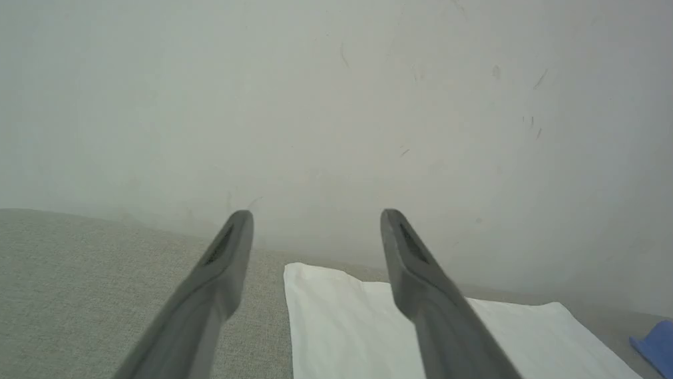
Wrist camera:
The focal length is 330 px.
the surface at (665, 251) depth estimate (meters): 0.588
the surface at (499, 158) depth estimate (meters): 0.485
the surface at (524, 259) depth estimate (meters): 0.574
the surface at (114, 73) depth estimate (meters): 0.399
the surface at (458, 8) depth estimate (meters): 0.389
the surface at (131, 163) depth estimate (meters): 0.456
